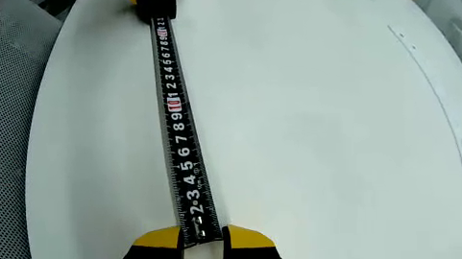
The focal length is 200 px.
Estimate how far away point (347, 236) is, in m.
0.11
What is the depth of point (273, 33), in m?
0.20
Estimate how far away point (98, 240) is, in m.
0.12
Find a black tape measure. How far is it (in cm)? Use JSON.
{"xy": [192, 194], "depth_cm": 12.7}
